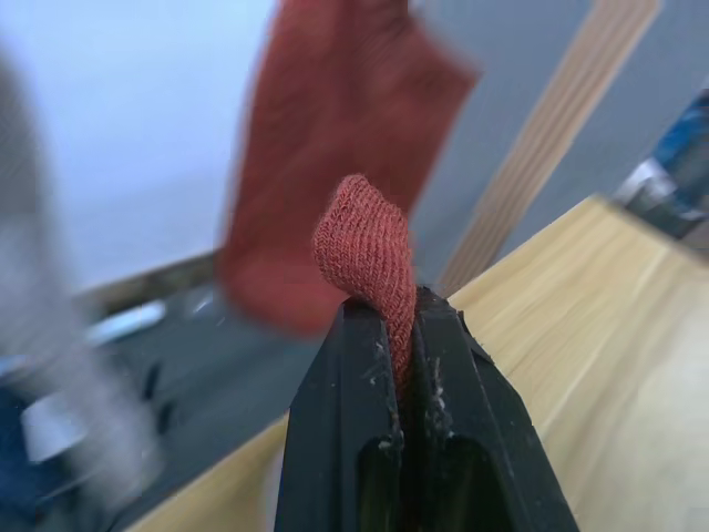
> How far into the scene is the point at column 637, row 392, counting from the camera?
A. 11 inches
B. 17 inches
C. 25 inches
A
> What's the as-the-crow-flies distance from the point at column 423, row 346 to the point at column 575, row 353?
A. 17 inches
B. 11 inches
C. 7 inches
B
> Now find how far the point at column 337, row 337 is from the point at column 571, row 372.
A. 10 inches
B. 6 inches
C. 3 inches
A
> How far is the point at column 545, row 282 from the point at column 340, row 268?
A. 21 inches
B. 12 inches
B
